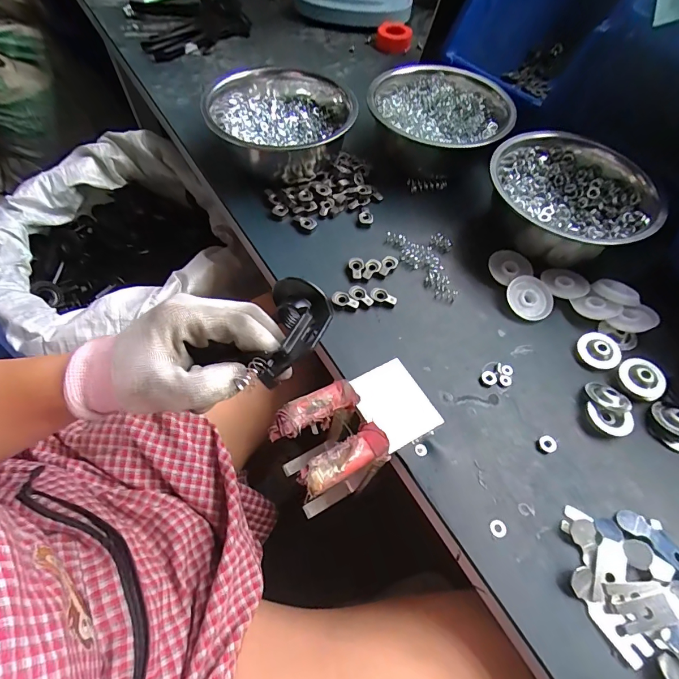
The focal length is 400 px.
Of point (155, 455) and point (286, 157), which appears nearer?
point (155, 455)

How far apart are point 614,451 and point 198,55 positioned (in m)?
0.798

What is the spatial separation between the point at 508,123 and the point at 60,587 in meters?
0.601

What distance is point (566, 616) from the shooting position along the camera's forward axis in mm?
287

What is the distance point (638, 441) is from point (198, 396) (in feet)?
1.245

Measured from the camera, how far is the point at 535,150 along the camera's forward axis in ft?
1.561

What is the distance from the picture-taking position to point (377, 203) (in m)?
0.497

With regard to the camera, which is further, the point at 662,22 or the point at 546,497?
the point at 662,22

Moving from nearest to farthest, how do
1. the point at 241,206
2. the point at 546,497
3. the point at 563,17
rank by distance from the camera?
the point at 546,497
the point at 241,206
the point at 563,17

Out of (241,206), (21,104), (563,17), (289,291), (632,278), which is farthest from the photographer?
(21,104)

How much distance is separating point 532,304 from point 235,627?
1.392ft

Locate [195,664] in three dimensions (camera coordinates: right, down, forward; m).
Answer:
(-0.115, 0.260, 0.318)

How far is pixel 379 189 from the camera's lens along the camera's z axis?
0.503 metres

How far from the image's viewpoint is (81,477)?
1.310 feet

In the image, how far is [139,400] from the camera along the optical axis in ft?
0.793

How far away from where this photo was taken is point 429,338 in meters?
0.405

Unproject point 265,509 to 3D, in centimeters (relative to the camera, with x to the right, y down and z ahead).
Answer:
(-9.1, 21.1, 49.2)

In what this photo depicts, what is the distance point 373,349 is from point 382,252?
0.440 feet

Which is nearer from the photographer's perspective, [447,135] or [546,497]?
[546,497]

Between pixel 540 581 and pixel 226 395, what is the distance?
0.886 ft

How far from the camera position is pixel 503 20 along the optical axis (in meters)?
0.562

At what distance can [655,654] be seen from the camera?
10.72 inches

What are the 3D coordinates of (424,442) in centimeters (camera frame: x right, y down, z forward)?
(7.5, 9.0, 34.9)
